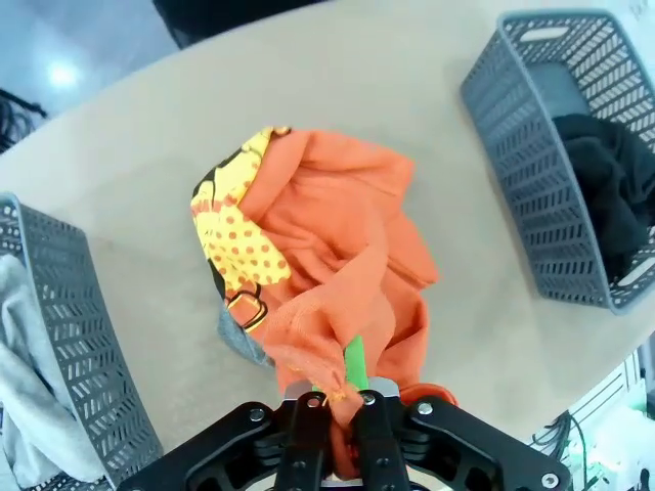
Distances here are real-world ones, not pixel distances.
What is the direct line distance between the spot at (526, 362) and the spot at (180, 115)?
Around 48.4 centimetres.
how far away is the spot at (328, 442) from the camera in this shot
I'd estimate 9.2 centimetres.
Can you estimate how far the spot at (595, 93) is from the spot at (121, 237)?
Around 61.7 centimetres, point to point.
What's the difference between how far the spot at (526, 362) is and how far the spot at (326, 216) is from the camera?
It's 7.0 centimetres farther away.
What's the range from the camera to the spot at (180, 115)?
The depth is 37.0 centimetres.
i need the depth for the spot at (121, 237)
Looks like 35.6 centimetres.
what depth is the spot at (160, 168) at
Close to 36.5 centimetres.
